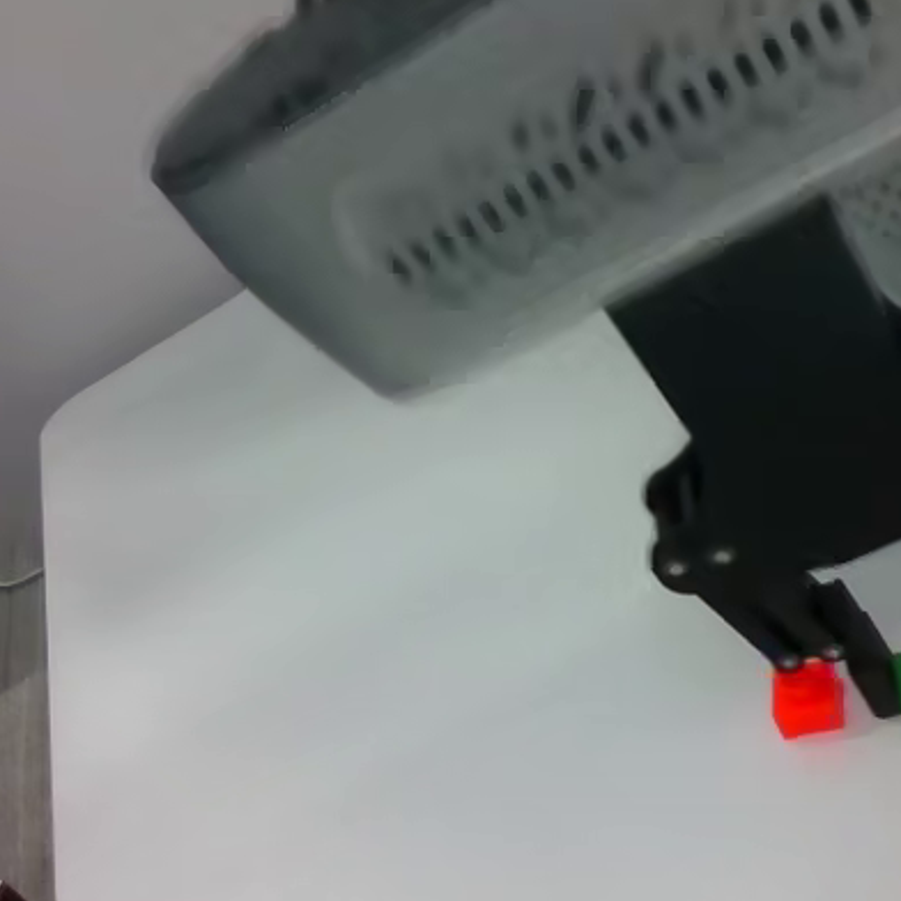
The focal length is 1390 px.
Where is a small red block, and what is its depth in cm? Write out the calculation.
Location: (807, 695)
Opposite edges: (773, 705), (841, 692)
Apparent span = √((841 − 773)² + (705 − 692)²) = 69 px
Real span ≈ 1.6 cm
Distance from the camera = focal length × real span / apparent span = 1390 × 1.6 / 69 = 32.2 cm
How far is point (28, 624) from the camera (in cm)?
226.6
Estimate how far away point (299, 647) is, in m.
0.473
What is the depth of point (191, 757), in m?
0.454
